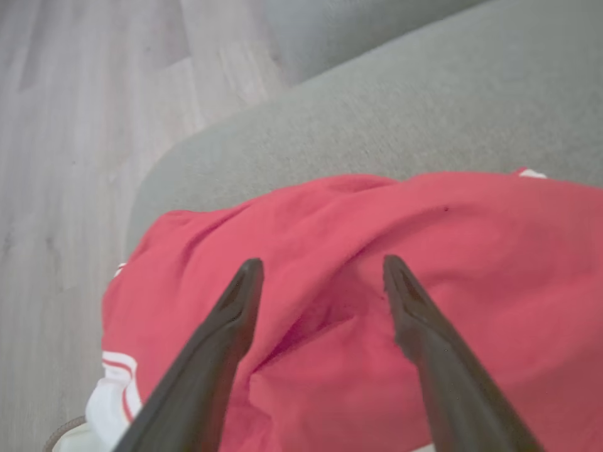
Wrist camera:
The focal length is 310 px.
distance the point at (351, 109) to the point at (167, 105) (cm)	82.7
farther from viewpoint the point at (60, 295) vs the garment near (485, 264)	point at (60, 295)
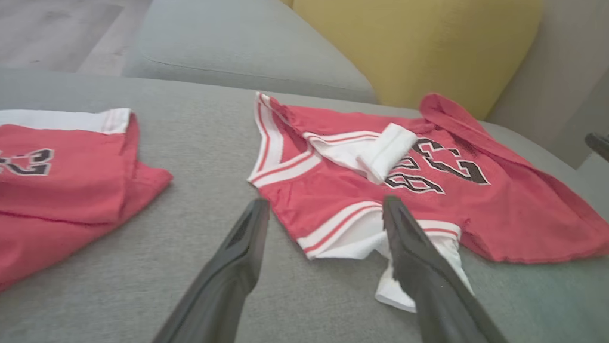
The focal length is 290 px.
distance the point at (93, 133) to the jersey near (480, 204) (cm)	36.7
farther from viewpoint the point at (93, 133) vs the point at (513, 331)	point at (93, 133)
